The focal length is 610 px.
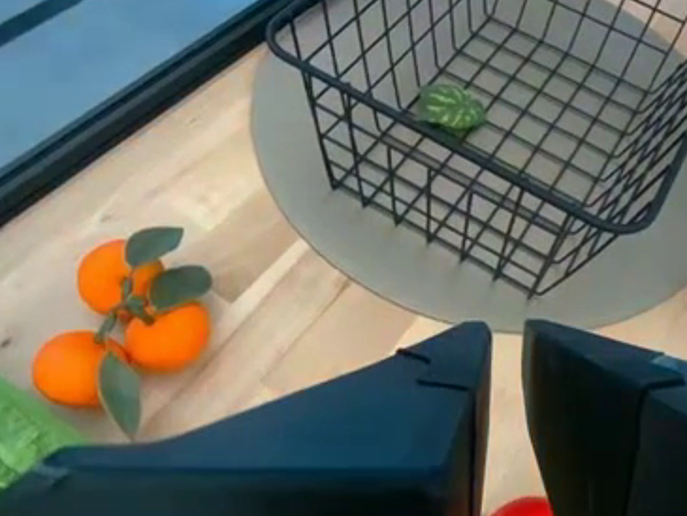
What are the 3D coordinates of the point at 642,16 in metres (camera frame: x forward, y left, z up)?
(0.538, -0.283, 0.231)

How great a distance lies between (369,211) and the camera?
41.5 centimetres

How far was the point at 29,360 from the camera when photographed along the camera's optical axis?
1.194ft

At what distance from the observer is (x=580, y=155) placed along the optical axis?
1.459ft

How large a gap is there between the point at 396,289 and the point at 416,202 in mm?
72

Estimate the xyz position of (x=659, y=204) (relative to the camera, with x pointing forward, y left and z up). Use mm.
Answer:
(264, -147, 25)

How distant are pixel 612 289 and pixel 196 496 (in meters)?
0.38

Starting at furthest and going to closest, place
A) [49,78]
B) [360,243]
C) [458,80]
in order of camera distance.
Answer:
[49,78], [458,80], [360,243]

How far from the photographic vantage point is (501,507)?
0.30 meters

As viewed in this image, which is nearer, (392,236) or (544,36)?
(392,236)

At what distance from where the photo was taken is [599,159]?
17.40 inches

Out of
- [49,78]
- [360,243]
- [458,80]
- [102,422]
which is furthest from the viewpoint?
[49,78]

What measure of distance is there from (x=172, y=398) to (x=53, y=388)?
56 millimetres

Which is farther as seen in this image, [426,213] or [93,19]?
[93,19]

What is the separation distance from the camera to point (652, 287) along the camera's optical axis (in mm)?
376

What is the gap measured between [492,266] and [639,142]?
0.15m

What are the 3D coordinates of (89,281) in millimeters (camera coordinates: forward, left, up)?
(352, 133, -12)

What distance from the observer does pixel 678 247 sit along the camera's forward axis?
0.39 m

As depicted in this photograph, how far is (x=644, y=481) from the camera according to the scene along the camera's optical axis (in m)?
0.06

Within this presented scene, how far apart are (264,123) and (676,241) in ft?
1.01

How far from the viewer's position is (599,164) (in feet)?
1.44

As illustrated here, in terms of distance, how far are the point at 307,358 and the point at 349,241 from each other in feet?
0.28

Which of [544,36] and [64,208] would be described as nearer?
[64,208]
